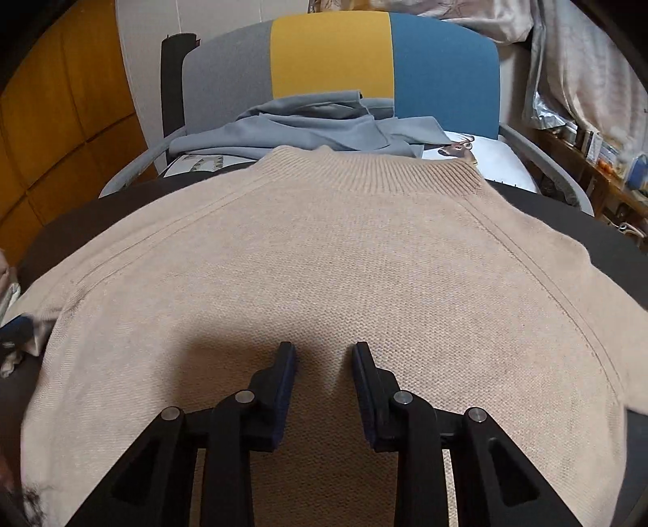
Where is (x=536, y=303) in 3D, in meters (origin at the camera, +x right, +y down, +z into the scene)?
(0.148, 0.013, 0.127)

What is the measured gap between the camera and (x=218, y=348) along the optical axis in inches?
4.85

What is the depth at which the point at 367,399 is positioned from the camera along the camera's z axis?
0.079 meters

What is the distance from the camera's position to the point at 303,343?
0.407 feet

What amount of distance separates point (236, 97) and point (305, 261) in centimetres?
80.6

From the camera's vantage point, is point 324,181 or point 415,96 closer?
point 324,181

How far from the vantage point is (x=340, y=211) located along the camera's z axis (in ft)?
0.634

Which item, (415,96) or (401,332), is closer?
(401,332)

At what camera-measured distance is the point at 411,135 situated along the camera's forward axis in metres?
0.474

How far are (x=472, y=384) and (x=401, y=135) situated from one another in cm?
55.4

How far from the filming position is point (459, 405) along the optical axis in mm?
96

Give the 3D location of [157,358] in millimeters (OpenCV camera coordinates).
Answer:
(-97, 43, 118)

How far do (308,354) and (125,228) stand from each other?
0.796 ft

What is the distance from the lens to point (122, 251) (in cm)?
18.3

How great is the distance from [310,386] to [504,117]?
1.259 meters

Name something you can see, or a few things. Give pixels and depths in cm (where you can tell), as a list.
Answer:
- chair (332, 53)
- orange cabinet (61, 134)
- beige knit sweater (324, 260): 16.0 cm
- grey garment (308, 126): 54.7 cm
- dark table (608, 231)

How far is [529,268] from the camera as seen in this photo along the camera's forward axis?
145 mm
